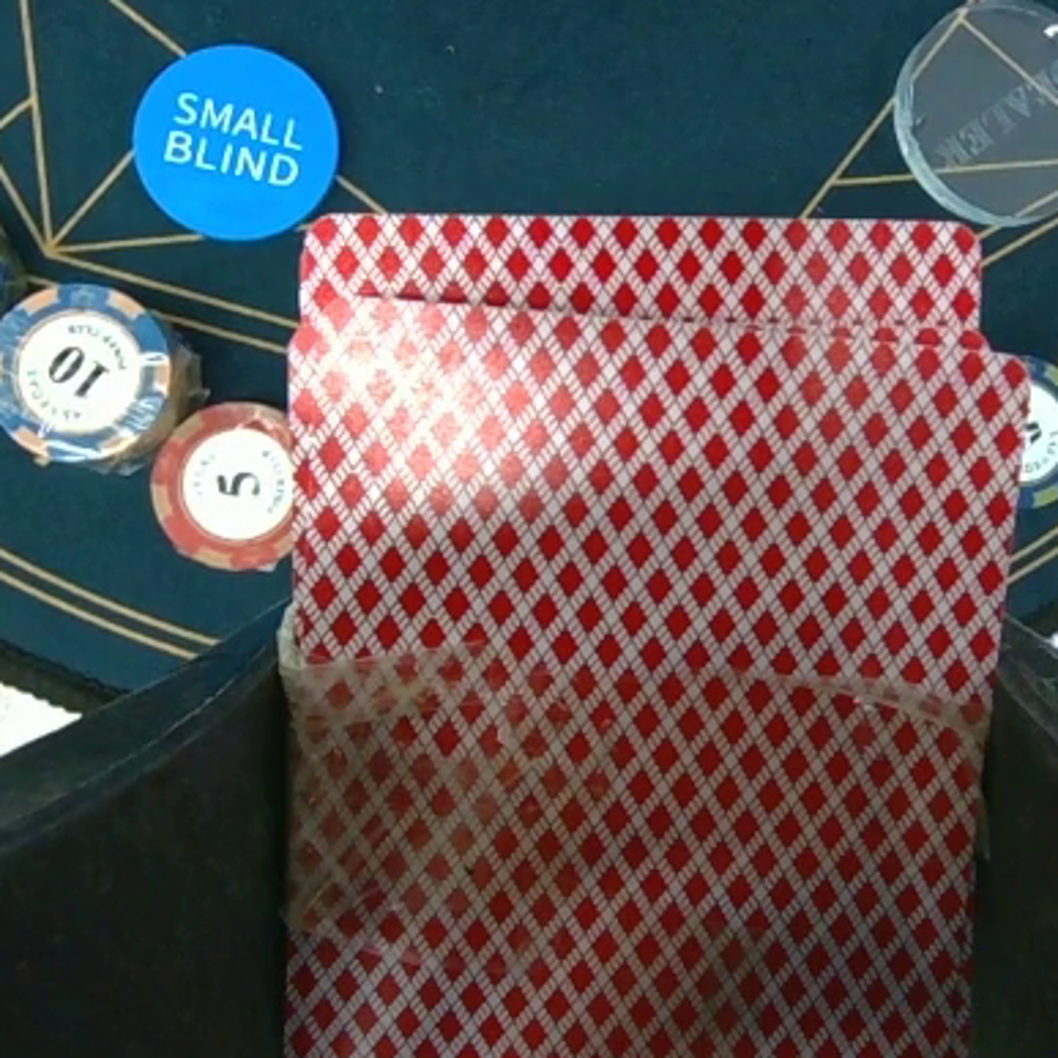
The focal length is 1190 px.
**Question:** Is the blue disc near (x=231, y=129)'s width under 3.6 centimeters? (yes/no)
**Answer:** No.

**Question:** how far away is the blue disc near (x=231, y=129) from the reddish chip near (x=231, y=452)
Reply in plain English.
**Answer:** A string stretched from the reddish chip near (x=231, y=452) to the blue disc near (x=231, y=129) would measure 8.3 centimeters.

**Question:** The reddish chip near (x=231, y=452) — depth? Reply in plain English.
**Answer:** The reddish chip near (x=231, y=452) sits 28.2 centimeters from the camera.

